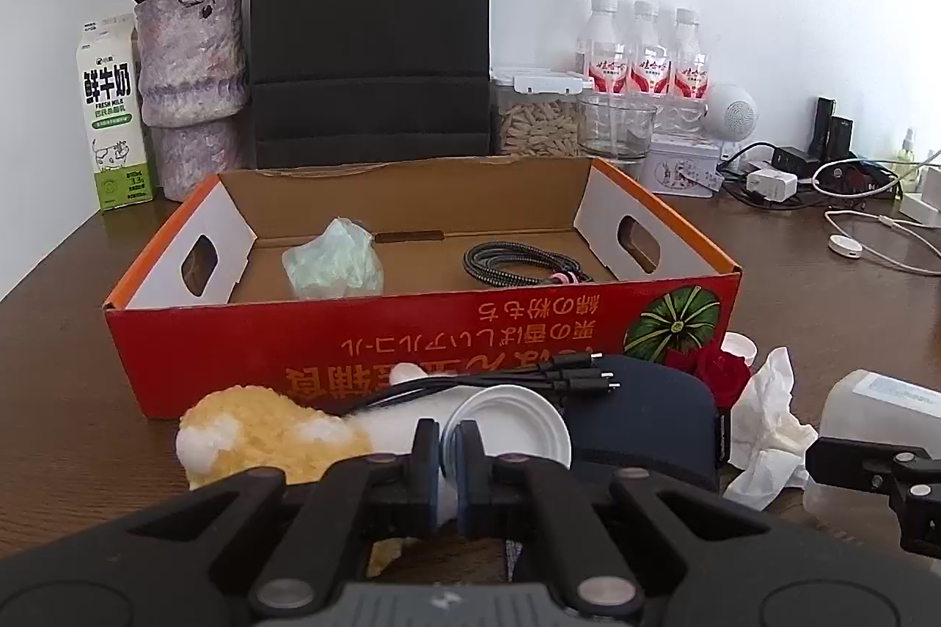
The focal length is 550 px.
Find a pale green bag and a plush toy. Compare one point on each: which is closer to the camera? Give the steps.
Pale green bag: pixel (332, 270), depth ≈ 32.2 cm
Plush toy: pixel (262, 431), depth ≈ 18.7 cm
Depths: 18.7 < 32.2
Answer: plush toy
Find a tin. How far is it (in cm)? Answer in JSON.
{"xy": [684, 171], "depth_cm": 59.5}
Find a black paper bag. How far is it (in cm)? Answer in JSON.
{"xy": [372, 35], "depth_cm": 52.2}
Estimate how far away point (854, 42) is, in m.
0.65
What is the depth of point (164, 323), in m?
0.23
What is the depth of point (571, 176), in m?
0.47
